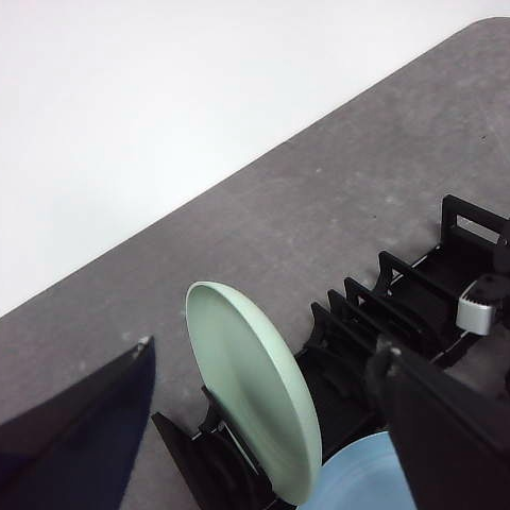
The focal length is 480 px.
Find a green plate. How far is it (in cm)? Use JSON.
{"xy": [251, 372], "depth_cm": 44.7}
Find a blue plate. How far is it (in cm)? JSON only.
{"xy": [361, 477], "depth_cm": 44.6}
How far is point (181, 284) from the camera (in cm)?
70.3
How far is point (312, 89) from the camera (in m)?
0.89
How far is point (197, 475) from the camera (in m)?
0.43
